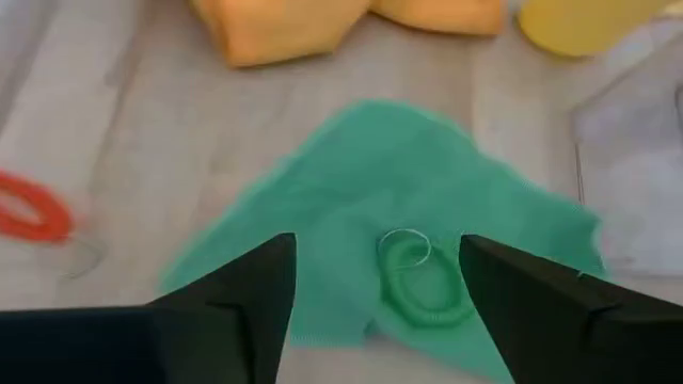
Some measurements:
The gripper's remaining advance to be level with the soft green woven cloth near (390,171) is 100 millimeters.
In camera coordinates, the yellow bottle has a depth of 248 millimeters.
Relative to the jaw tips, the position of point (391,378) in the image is lower.
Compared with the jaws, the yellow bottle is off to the right.
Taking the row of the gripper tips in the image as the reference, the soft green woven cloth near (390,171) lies above it.
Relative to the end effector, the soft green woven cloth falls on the right.
